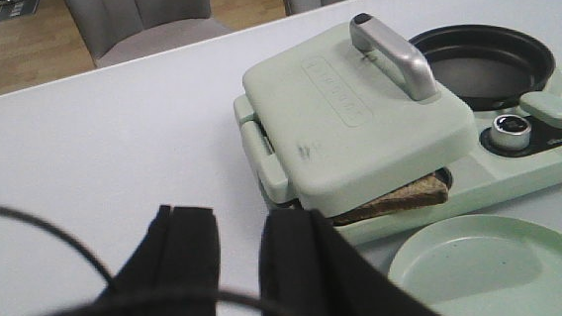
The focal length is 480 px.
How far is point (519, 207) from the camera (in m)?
0.48
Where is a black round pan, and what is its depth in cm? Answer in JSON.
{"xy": [490, 64], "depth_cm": 58.8}
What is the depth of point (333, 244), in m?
0.09
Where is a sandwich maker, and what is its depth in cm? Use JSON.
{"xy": [347, 117], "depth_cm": 45.6}
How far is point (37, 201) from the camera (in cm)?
61.4
